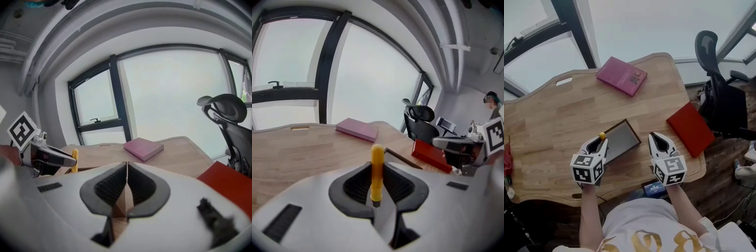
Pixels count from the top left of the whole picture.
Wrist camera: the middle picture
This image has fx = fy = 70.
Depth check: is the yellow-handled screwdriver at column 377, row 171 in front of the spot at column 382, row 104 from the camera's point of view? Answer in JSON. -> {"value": true}
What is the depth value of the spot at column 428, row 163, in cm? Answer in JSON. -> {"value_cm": 32.6}
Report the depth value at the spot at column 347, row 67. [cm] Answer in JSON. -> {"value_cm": 61.9}
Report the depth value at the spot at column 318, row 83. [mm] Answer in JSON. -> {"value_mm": 476}
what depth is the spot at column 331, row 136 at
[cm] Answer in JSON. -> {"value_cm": 33.5}
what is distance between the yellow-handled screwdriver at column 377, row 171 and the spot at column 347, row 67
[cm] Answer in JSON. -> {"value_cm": 90.9}
